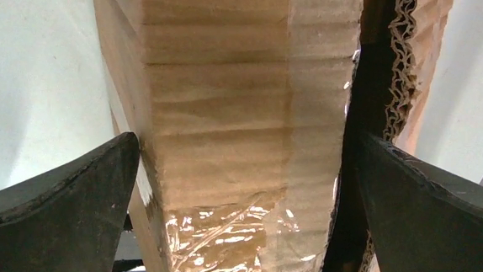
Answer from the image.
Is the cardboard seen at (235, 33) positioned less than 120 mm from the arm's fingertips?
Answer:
yes
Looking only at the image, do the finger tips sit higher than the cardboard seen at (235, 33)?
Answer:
no
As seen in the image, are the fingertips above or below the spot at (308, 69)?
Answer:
below
